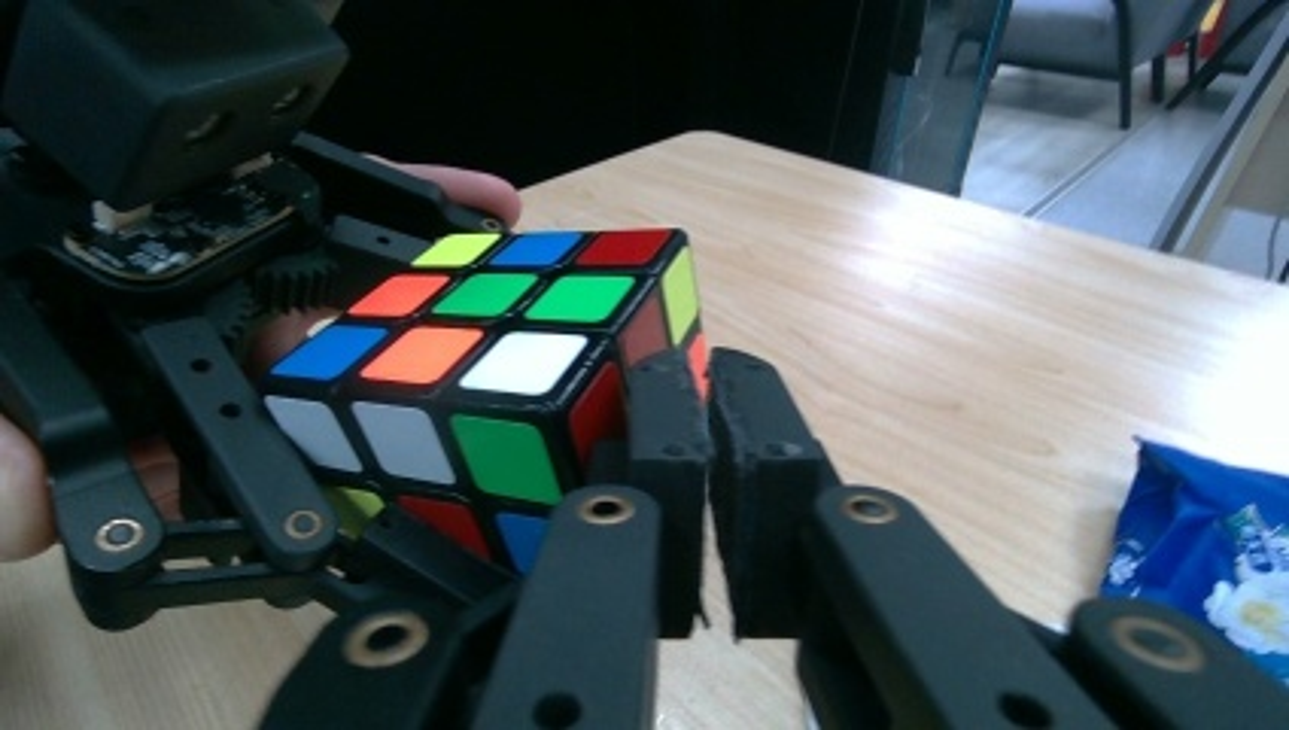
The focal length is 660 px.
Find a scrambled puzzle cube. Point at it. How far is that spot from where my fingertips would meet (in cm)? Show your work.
Where the fingertips would meet: pixel (694, 403), depth ≈ 11.2 cm
Scrambled puzzle cube: pixel (445, 403), depth ≈ 9.7 cm
Forward = object depth - fingertip depth = 9.7 - 11.2 = -1.5 cm
Right of the fingertips ≈ -3.8 cm
Down from the fingertips ≈ -0.1 cm
Straight-line distance = √(forward² + right² + down²) = √((-1.5)² + (-3.8)² + (-0.1)²) = 4.1 cm
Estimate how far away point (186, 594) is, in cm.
9.7
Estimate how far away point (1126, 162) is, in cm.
238.4
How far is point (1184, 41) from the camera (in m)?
2.953
